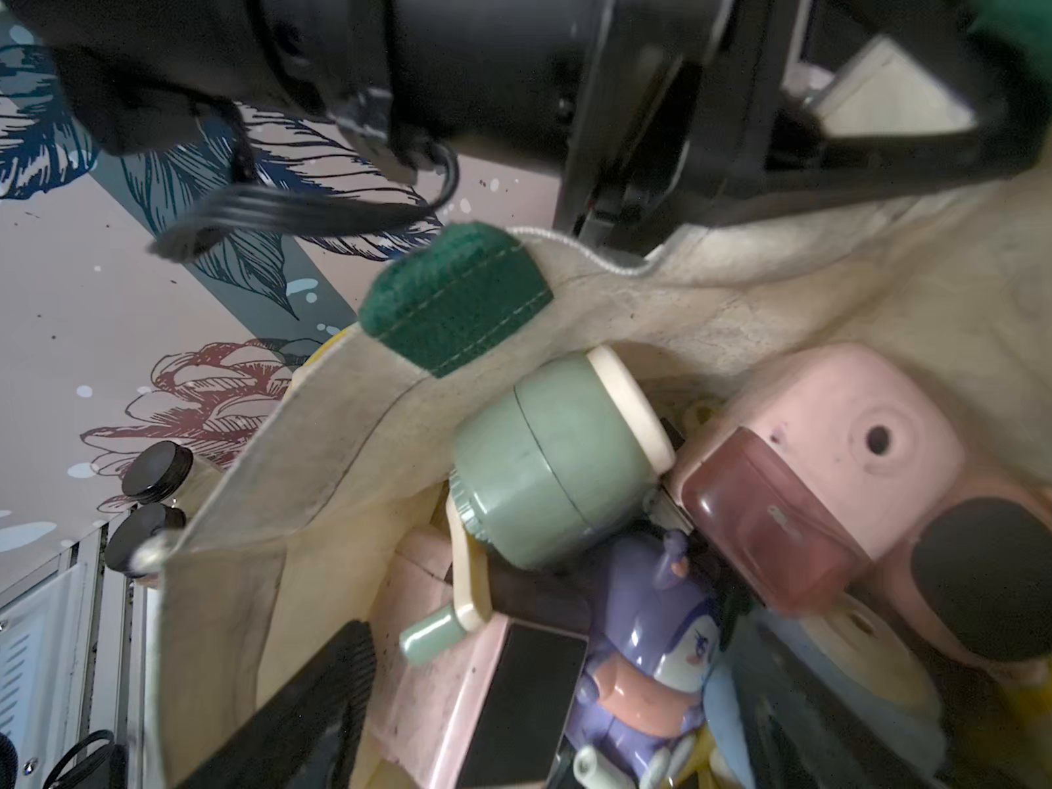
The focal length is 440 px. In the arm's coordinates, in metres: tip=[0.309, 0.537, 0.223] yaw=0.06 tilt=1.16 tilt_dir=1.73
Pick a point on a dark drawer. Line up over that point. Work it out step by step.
Dark drawer: pixel (526, 708)
Going straight down, the gripper lands at: (609, 702)
Offset right in the picture ≈ -0.025 m
Offset up in the picture ≈ -0.004 m
Picture right, in the arm's axes = (cos(yaw), sin(yaw)) = (cos(0.06), sin(0.06)) = (0.998, 0.060)
Picture up, in the arm's axes = (-sin(yaw), cos(yaw)) = (-0.060, 0.998)
Move = offset right · picture right + offset up · picture up = -0.025 · (0.998, 0.060) + (-0.004) · (-0.060, 0.998) = (-0.025, -0.005) m
Goal = tip + move = (0.309, 0.537) + (-0.025, -0.005) = (0.284, 0.532) m
Distance to move = √((-0.025)² + (-0.005)²) = 0.025 m
Lined up already (within 0.02 m)? 0.025 ≥ 0.02, so no
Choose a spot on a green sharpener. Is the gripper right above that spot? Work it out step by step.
Green sharpener: pixel (554, 471)
Going straight down, the gripper lands at: (609, 702)
Offset right in the picture ≈ -0.004 m
Offset up in the picture ≈ 0.049 m
Picture right, in the arm's axes = (cos(yaw), sin(yaw)) = (cos(0.06), sin(0.06)) = (0.998, 0.060)
Picture up, in the arm's axes = (-sin(yaw), cos(yaw)) = (-0.060, 0.998)
Move = offset right · picture right + offset up · picture up = -0.004 · (0.998, 0.060) + 0.049 · (-0.060, 0.998) = (-0.007, 0.049) m
Goal = tip + move = (0.309, 0.537) + (-0.007, 0.049) = (0.302, 0.586) m
Distance to move = √((-0.007)² + 0.049²) = 0.049 m
Lined up (within 0.02 m)? 0.049 ≥ 0.02, so no
